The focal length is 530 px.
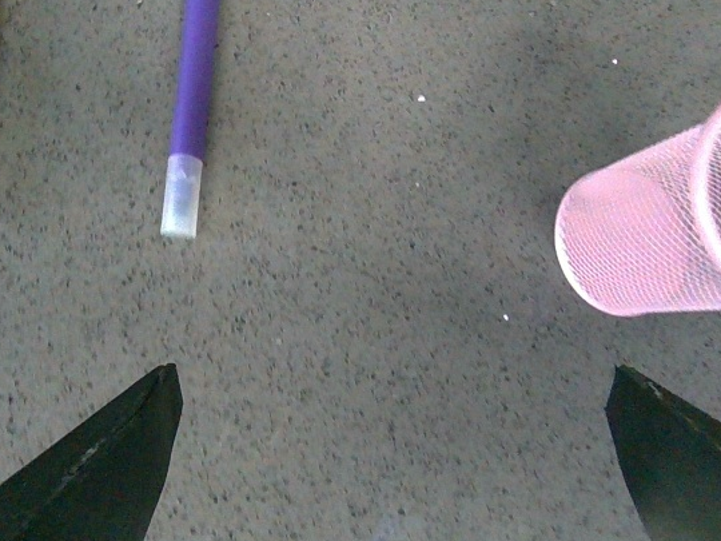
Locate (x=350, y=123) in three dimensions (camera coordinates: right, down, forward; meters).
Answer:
(-0.005, -0.073, 0.265)

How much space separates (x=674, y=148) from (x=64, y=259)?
257mm

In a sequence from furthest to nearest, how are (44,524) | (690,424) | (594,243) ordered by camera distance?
1. (594,243)
2. (690,424)
3. (44,524)

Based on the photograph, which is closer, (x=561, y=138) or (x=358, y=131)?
(x=358, y=131)

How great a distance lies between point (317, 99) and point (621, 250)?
15.8cm

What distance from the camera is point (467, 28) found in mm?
288

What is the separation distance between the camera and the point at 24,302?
221mm

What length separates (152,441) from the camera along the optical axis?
0.086 metres

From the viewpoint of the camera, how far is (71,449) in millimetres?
72

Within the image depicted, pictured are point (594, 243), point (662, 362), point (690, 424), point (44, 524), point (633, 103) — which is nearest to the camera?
point (44, 524)

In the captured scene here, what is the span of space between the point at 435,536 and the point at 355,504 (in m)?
0.041

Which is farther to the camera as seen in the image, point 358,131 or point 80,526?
point 358,131

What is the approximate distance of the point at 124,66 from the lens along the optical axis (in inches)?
9.67

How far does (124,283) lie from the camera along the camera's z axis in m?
0.231

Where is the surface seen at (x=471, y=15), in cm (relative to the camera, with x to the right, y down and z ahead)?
(6.0, -13.8, 29.0)

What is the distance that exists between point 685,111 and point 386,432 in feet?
0.815

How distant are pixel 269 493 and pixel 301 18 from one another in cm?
22.9

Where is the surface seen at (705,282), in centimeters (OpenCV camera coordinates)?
(12.7, 0.4, 20.0)

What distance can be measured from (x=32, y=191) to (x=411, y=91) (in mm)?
186

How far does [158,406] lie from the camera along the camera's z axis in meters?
0.088

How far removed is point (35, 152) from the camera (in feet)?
0.757

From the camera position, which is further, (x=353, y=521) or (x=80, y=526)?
(x=353, y=521)

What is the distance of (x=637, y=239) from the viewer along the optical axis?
224mm
